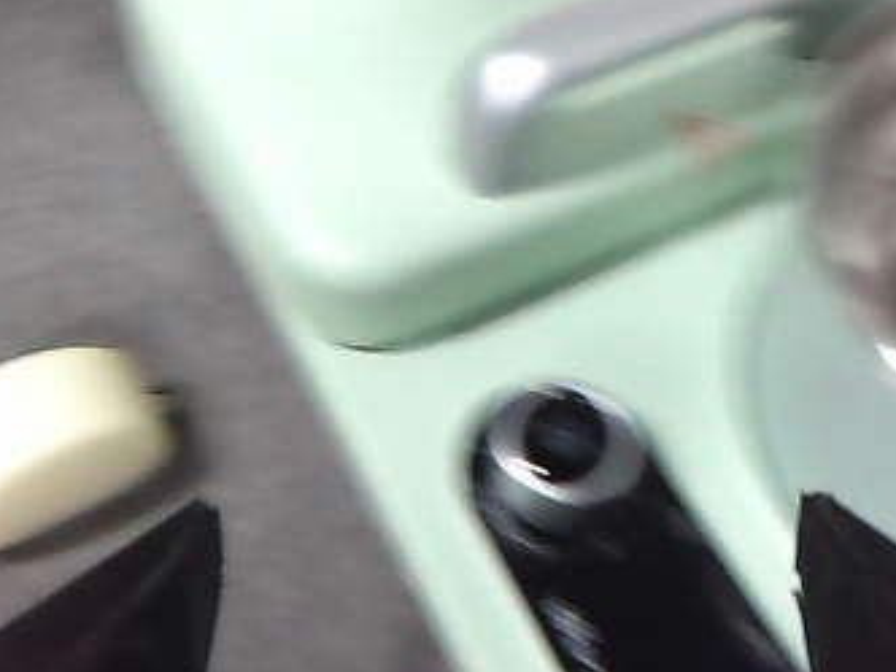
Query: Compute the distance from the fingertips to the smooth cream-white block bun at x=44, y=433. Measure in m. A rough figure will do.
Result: Straight-line range from the fingertips to the smooth cream-white block bun at x=44, y=433: 0.24 m.
